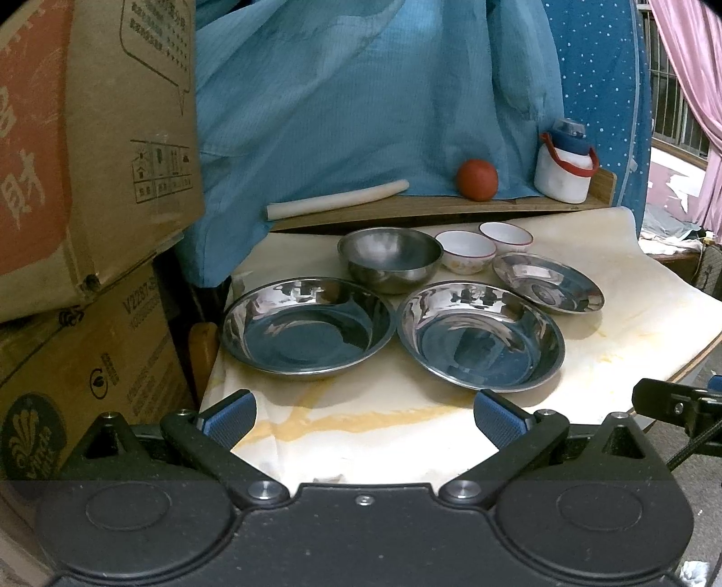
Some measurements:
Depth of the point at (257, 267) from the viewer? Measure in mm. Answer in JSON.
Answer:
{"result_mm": 437}
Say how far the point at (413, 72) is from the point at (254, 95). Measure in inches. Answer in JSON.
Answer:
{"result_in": 11.9}
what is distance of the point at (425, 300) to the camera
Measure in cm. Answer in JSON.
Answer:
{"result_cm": 35.4}
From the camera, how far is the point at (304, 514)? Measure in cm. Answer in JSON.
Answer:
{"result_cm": 5.1}
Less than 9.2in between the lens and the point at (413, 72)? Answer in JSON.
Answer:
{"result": false}
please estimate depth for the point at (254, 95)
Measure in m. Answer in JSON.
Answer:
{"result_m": 0.241}
